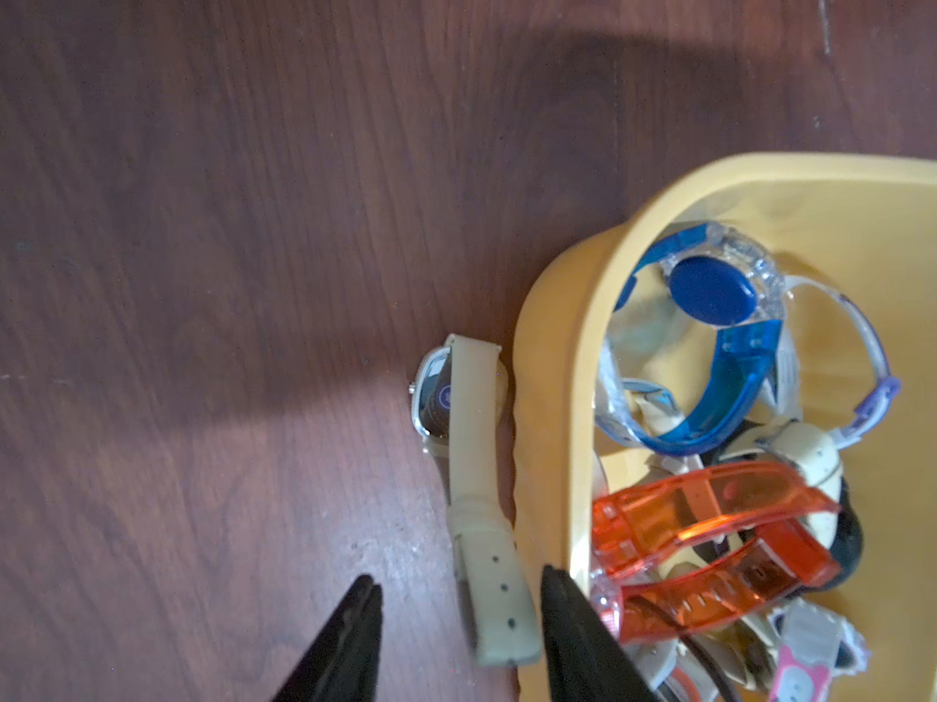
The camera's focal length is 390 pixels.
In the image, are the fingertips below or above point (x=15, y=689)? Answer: above
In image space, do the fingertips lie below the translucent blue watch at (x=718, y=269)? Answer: yes
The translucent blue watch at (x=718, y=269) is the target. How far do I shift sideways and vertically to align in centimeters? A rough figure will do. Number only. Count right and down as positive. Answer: (8, -5)
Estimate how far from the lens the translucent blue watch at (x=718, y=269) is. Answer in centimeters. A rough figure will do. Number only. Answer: 13
